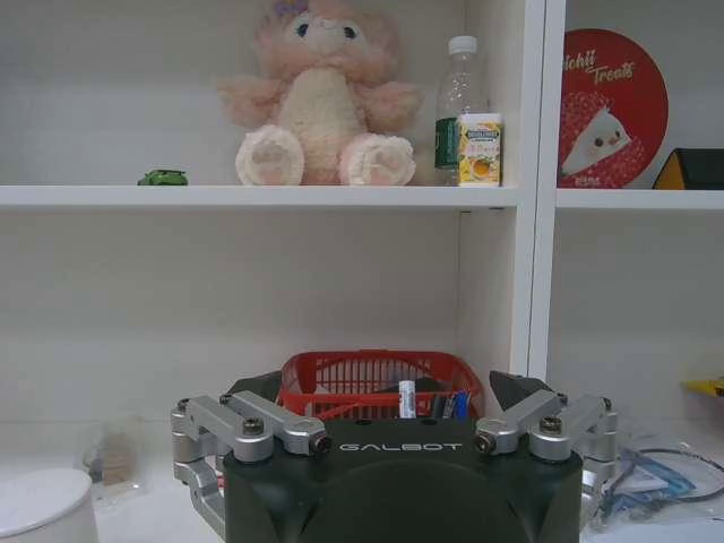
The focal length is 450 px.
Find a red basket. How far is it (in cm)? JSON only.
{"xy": [325, 385], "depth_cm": 68.2}
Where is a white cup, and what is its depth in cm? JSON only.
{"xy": [46, 506], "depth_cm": 34.2}
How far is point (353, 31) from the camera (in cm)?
54.9
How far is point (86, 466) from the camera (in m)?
0.545
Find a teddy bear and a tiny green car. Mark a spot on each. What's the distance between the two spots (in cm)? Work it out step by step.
Teddy bear: pixel (325, 110), depth ≈ 52.9 cm
Tiny green car: pixel (160, 178), depth ≈ 48.7 cm
Difference across the image ≈ 19.9 cm
Depth difference = 52.9 - 48.7 = 4.2 cm
Total distance = sqrt(difference across the image^2 + depth difference^2) = sqrt(19.9^2 + 4.2^2) = 20.3 cm
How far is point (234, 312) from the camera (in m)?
0.685
